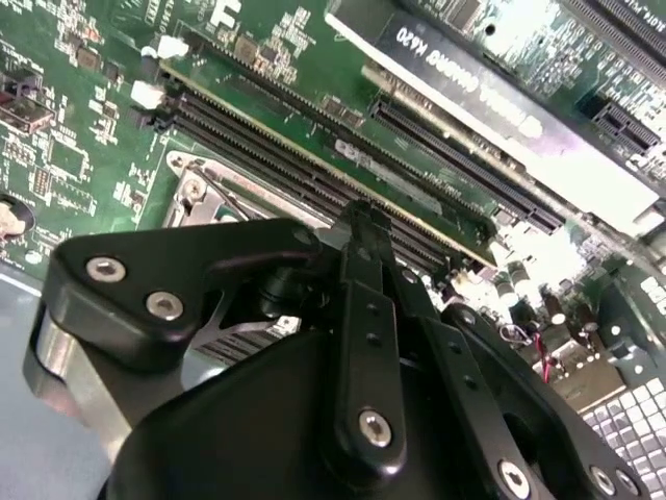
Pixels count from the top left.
[request] Would you say the graphics card at (498, 93) or the surface at (256, 119) is farther from the camera?
A: the surface at (256, 119)
B: the graphics card at (498, 93)
[reply] A: the surface at (256, 119)
[request] What is the depth value of the surface at (349, 372)?
A: 2.9 inches
B: 1.4 inches
[reply] A: 2.9 inches
[request] what is distance of the surface at (621, 135) to the camera
A: 16.0 inches
B: 27.3 inches
C: 5.5 inches
D: 9.4 inches
[reply] C: 5.5 inches
[request] distance camera the surface at (262, 436)
A: 2.5 inches
B: 1.3 inches
C: 0.6 inches
[reply] A: 2.5 inches
